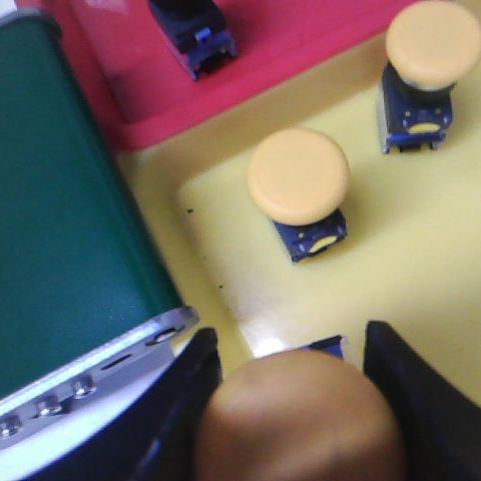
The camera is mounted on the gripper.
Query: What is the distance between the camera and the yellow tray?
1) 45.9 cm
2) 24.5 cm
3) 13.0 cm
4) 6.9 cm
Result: 2)
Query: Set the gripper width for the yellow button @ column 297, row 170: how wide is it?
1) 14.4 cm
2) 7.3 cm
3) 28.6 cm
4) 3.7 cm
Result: 4)
